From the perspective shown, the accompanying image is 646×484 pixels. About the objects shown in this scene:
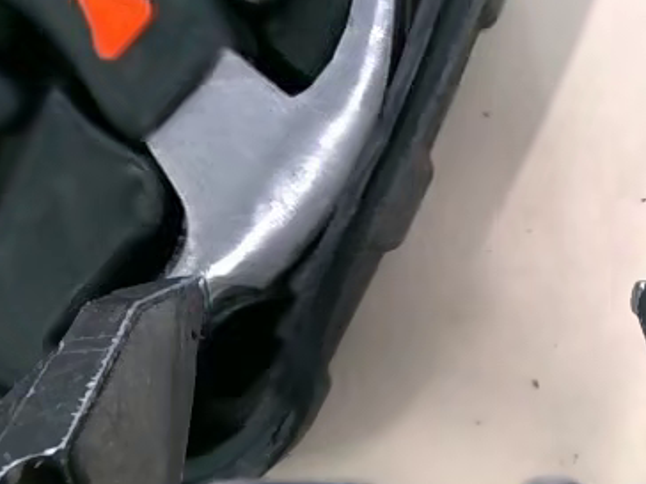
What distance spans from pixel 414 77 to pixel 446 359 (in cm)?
5.4

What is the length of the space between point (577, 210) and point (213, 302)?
68mm

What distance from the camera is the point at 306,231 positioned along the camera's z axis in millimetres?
112

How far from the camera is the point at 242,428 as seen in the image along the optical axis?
0.112m

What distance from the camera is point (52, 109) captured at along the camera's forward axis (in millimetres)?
141

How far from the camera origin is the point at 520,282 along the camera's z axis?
130 mm

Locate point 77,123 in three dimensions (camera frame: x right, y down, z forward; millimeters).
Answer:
(-46, -23, 139)

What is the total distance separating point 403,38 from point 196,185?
0.042 metres

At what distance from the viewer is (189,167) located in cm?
12.4

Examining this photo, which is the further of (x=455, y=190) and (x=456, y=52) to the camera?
(x=455, y=190)

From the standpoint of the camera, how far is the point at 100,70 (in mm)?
132

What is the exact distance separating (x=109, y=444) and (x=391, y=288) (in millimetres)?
79

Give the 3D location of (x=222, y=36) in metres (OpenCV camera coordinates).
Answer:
(-0.017, -0.036, 0.125)

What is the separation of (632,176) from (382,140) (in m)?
0.049

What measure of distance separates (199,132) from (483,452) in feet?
0.255

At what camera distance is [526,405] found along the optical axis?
0.127 meters

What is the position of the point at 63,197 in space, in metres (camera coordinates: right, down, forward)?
(-0.050, -0.009, 0.141)

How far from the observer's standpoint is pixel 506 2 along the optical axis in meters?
0.136

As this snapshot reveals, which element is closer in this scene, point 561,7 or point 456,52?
point 456,52

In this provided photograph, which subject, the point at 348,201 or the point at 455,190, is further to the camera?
the point at 455,190

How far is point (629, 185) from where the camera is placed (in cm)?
12.4
